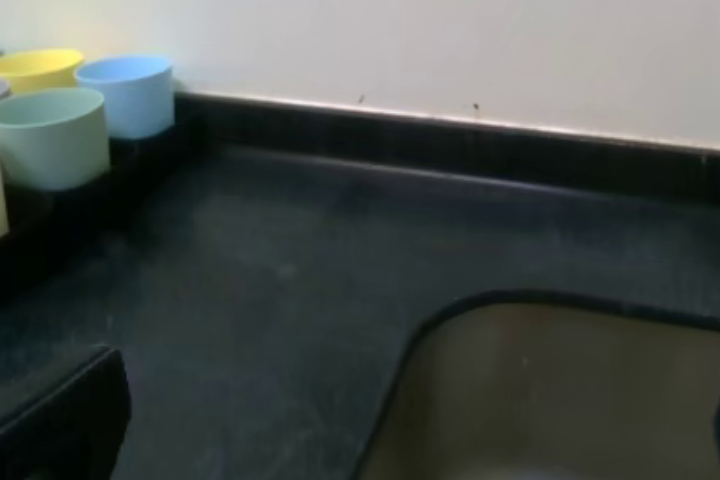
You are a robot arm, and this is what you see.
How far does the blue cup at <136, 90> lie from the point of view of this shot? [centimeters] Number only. 49
